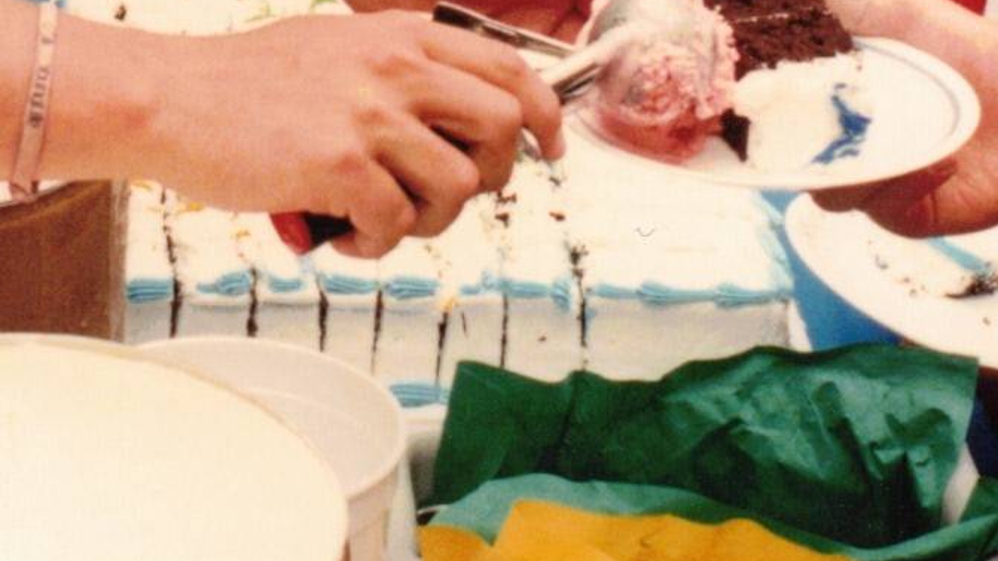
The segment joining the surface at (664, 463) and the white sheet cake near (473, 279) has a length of 0.2 metres.
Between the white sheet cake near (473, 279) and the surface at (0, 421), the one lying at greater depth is the white sheet cake near (473, 279).
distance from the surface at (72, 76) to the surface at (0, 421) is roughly 0.2 metres
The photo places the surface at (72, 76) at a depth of 1.6 metres.
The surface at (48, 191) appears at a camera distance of 1.5 metres.
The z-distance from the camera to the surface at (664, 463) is 1.8 metres.
